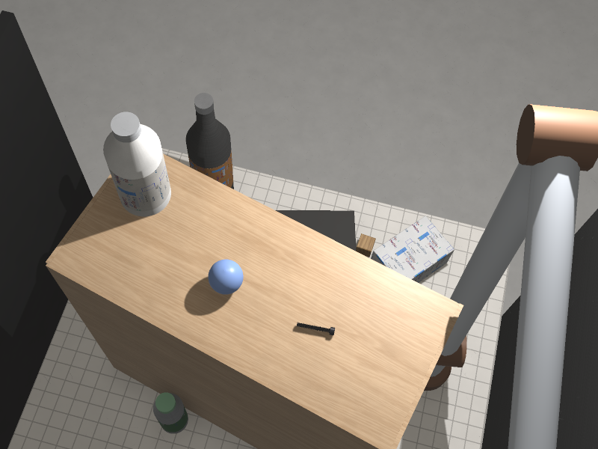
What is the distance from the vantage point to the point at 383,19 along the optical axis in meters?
2.573

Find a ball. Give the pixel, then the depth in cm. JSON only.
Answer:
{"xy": [225, 277], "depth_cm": 88.1}

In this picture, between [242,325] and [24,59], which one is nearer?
[242,325]

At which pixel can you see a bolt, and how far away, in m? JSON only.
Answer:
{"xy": [317, 328], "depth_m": 0.894}

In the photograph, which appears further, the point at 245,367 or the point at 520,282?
the point at 520,282

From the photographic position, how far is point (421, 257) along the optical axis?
4.552 ft

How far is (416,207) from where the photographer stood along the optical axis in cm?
228.7

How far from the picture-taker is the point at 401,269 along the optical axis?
1376 mm

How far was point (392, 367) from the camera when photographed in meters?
0.887

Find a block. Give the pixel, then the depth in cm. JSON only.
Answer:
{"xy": [365, 245], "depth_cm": 143.4}

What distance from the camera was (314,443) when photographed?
1008mm

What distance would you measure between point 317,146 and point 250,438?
4.135 feet

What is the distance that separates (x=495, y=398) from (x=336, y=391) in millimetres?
975

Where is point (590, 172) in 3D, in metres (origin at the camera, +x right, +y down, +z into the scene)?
(0.881, -0.157, 2.364)

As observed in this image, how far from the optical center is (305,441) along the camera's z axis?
1.027 metres

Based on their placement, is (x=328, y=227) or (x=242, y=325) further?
(x=328, y=227)

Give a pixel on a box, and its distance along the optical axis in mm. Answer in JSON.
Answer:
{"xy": [415, 251], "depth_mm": 1392}

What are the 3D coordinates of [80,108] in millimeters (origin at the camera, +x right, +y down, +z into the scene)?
(-665, -354, 2378)

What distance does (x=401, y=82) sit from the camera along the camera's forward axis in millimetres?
2471

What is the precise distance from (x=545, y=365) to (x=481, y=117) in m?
1.763

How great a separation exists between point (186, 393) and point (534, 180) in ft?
2.155
